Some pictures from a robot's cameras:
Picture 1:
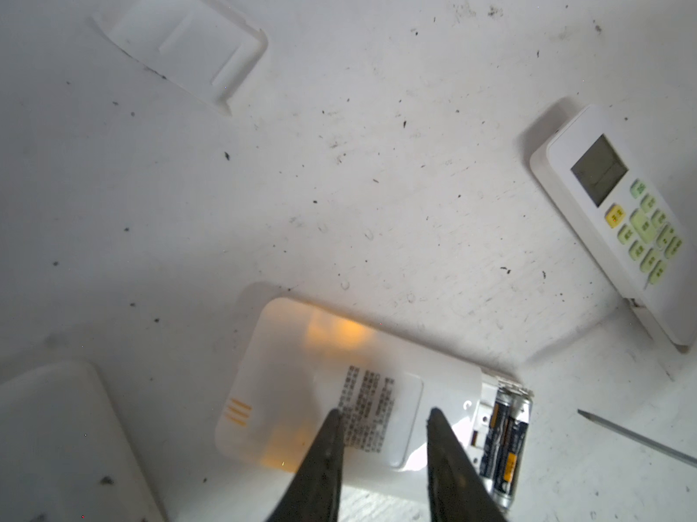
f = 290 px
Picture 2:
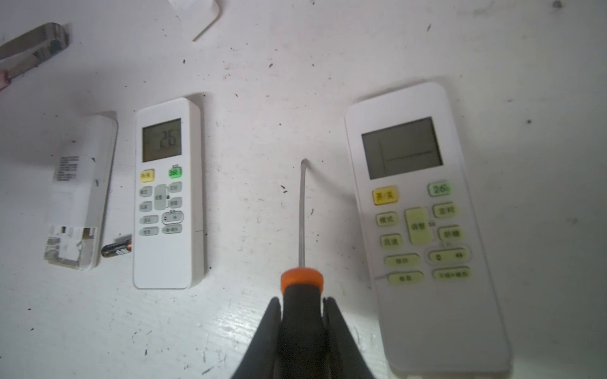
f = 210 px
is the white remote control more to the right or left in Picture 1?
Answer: right
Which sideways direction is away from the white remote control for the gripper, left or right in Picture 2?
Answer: left
